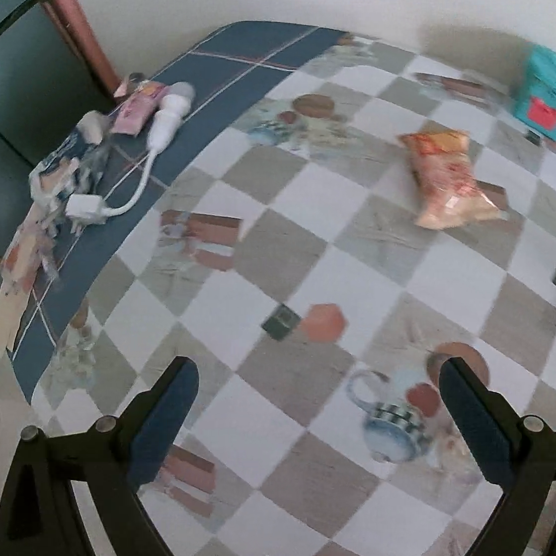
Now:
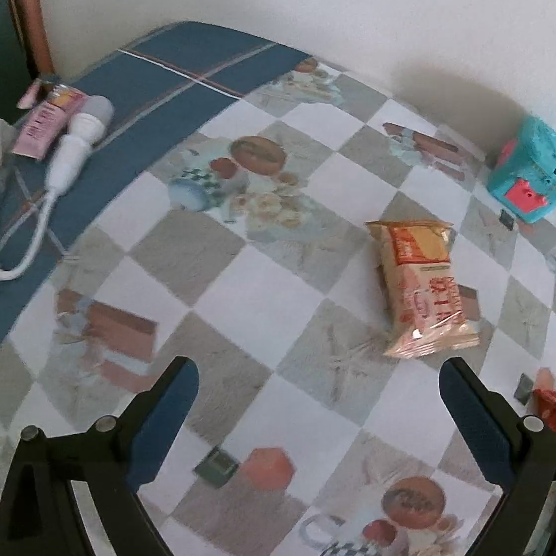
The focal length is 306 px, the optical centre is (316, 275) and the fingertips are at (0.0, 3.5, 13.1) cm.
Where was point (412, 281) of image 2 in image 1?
[432, 165]
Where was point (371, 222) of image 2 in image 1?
[401, 136]
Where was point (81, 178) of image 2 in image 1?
[174, 140]
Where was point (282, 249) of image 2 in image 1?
[336, 163]
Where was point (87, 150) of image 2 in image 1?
[178, 120]
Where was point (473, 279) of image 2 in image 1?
[500, 179]
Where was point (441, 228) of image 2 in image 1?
[459, 134]
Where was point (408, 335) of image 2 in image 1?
[434, 206]
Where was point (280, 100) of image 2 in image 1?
[327, 67]
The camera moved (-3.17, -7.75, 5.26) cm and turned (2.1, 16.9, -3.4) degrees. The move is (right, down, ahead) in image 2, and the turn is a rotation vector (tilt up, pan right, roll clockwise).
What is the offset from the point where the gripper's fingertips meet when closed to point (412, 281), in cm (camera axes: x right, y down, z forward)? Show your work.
Match in image 1: (432, 165)
Lens distortion: too large to triangulate
Depth ≈ 18.4 cm
Right of the camera ≈ 6.0 cm
Down from the camera ≈ 0.4 cm
From the fingertips = (right, down, depth) - fingertips = (6.0, 0.4, 18.4) - (0.0, 3.5, 13.1) = (6.0, -3.1, 5.3) cm
Is that point where the fingertips would close? no
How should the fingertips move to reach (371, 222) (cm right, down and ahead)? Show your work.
Match in image 1: (401, 136)
Lens distortion: too large to triangulate
Depth ≈ 21.7 cm
Right of the camera = (x - centre x) * depth / focal length = (371 - 316) * 21.7 / 306 = 3.9 cm
Down from the camera = (y - centre y) * depth / focal length = (222 - 275) * 21.7 / 306 = -3.8 cm
From the fingertips = (right, down, depth) - fingertips = (3.9, -3.8, 21.7) - (0.0, 3.5, 13.1) = (3.9, -7.3, 8.6) cm
Is that point where the fingertips would close? no
